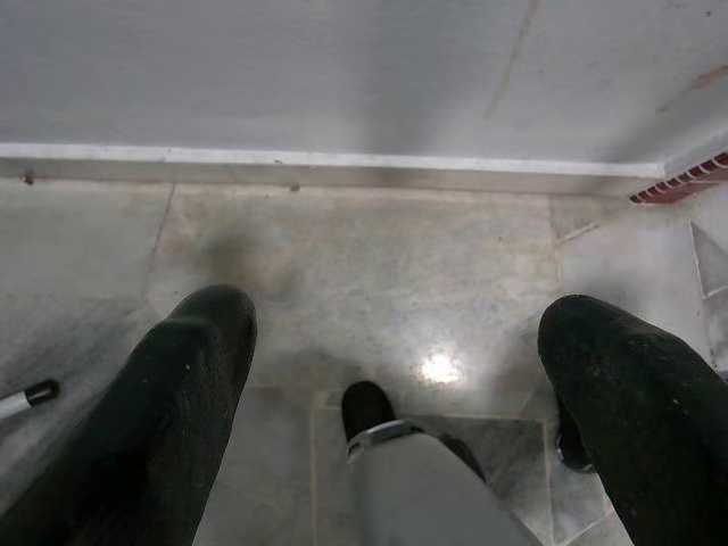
Looking at the marble floor seen at <375, 262> and point <358, 114>, the camera sits closer to point <358, 114>.
From the viewpoint, point <345, 249> is farther than point <394, 79> by approximately 26.1 centimetres.
Of the two, point <284, 337> and point <231, 297>, the farther is point <284, 337>.
Point <341, 230> is at a depth of 67.3 centimetres.
